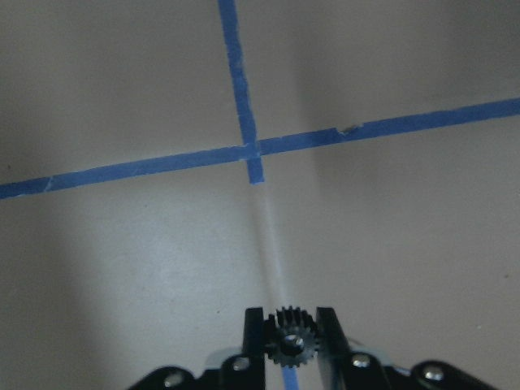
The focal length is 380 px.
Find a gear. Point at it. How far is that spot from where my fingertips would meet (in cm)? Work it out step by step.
Where the fingertips would meet: at (289, 331), depth ≈ 16.0 cm
Gear: at (293, 343), depth ≈ 13.7 cm
Ahead = object depth - fingertip depth = 13.7 - 16.0 = -2.3 cm
Right of the fingertips ≈ 0.0 cm
Down from the fingertips ≈ -0.4 cm
Total distance = sqrt(ahead^2 + right^2 + down^2) = sqrt((-2.3)^2 + 0.0^2 + (-0.4)^2) = 2.3 cm
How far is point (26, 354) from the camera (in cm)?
28.4
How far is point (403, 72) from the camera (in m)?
0.226
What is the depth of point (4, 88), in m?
0.242
